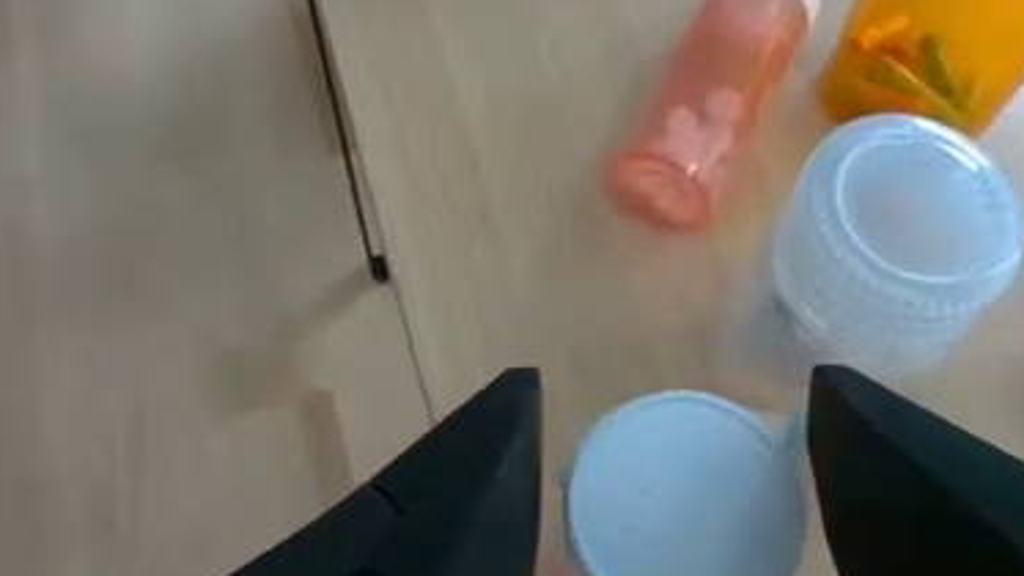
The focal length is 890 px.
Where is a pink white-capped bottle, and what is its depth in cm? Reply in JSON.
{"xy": [679, 538], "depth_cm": 9.1}
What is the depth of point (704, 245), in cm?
18.4
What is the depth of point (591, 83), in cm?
20.2
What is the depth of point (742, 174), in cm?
19.4
